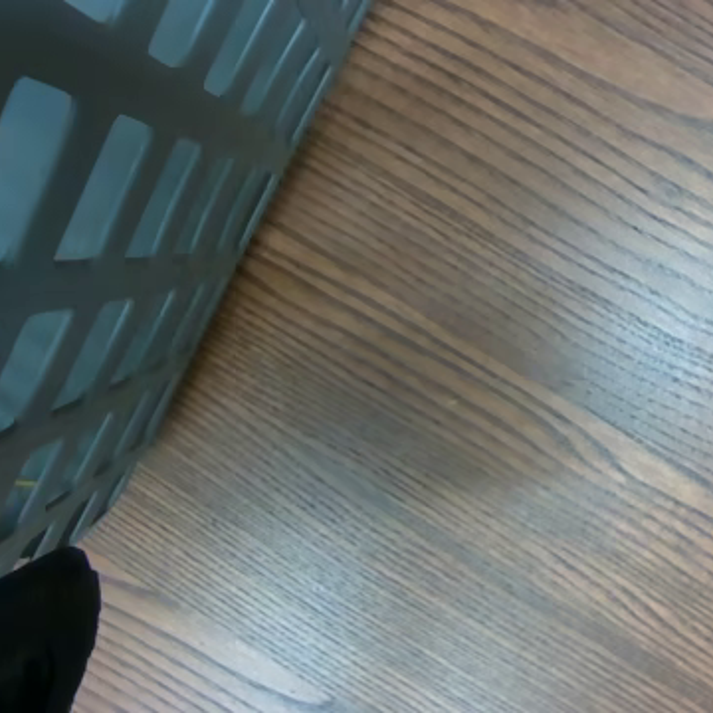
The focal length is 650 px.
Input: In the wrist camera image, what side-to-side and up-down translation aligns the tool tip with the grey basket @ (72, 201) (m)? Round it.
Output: Left: 0.06 m; up: 0.05 m
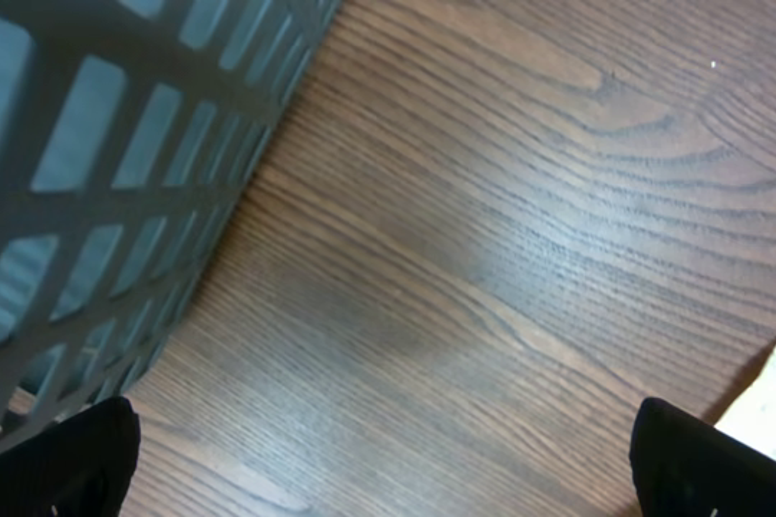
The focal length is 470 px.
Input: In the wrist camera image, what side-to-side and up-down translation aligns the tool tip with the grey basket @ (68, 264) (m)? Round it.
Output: Left: 0.07 m; up: 0.02 m
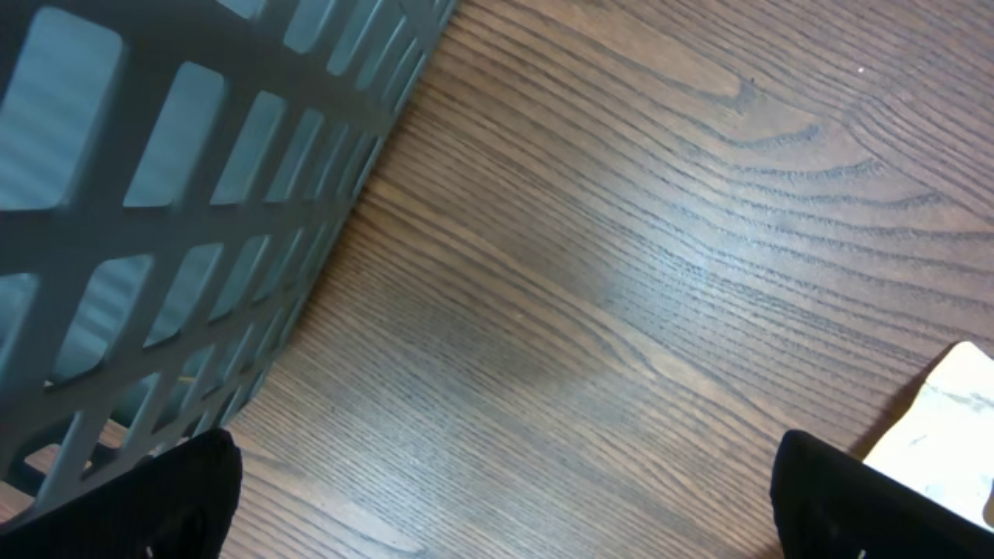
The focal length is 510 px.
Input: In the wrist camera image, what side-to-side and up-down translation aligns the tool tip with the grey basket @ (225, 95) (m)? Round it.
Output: Left: 0.05 m; up: 0.06 m
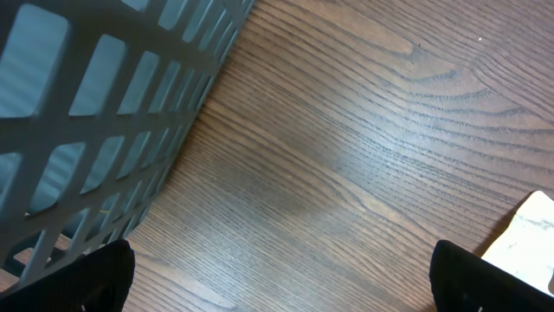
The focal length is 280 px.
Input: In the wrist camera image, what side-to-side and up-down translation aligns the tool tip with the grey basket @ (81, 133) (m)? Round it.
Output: Left: 0.06 m; up: 0.04 m
